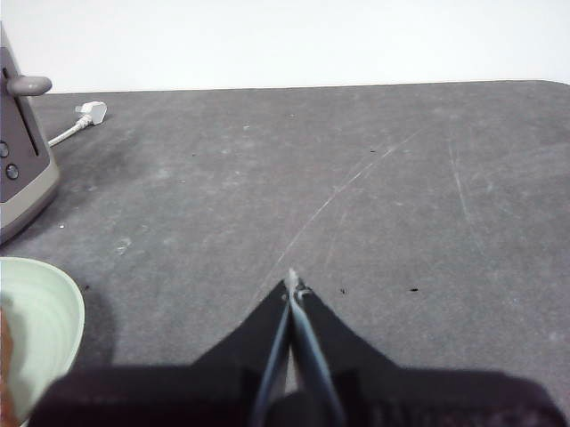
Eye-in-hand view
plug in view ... true
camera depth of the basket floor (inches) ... basket floor not found
